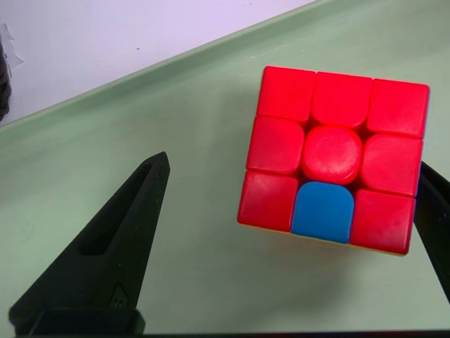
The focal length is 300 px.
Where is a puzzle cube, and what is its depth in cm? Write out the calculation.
Pixel: (335, 156)
Endpoints: (250, 145), (419, 170)
Span in pixels = sqrt((419 - 250)^2 + (170 - 145)^2) = 171 px
True span ≈ 5.6 cm
Depth = focal length * true span / span in pixels = 300 * 5.6 / 171 = 9.8 cm
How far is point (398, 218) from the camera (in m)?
0.095
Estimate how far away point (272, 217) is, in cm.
10.0
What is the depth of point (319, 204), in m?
0.098
